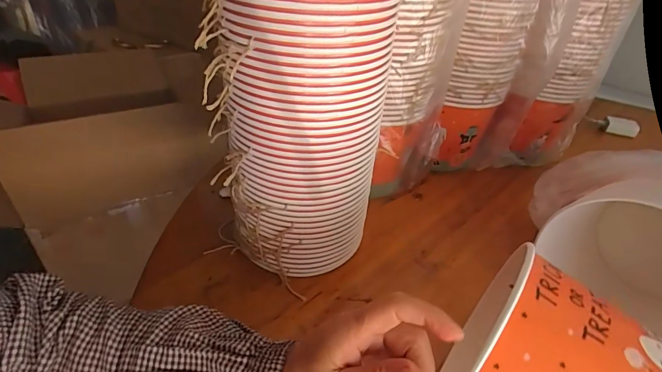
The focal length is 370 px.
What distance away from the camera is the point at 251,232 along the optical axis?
16.48 inches

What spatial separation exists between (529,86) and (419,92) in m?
0.211

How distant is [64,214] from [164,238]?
16.40 inches

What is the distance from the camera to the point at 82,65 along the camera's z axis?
1150 mm

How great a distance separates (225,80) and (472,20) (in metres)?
0.334

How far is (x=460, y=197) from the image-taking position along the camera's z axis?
0.589 m

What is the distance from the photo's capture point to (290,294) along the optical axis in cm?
41.2

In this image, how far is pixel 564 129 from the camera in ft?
2.100

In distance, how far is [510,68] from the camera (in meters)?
0.532

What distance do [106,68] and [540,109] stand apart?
4.004 ft

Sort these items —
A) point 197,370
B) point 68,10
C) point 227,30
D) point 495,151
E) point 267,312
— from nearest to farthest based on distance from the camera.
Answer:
1. point 197,370
2. point 227,30
3. point 267,312
4. point 495,151
5. point 68,10

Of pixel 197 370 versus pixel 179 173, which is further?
pixel 179 173

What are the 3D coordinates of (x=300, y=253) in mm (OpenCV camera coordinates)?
(-34, 76, 416)

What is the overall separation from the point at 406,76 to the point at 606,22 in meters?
0.325

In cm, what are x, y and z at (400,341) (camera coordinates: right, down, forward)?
(4.5, 10.0, 23.8)

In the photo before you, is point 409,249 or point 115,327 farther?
point 409,249

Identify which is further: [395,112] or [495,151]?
[495,151]

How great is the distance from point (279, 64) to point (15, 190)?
0.675 meters

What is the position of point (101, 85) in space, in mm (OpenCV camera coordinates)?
(-737, -325, 1188)

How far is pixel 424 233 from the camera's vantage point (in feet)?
1.673

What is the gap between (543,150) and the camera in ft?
2.192

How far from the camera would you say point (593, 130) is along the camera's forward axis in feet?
2.824

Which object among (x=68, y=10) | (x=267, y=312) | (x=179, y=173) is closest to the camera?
(x=267, y=312)
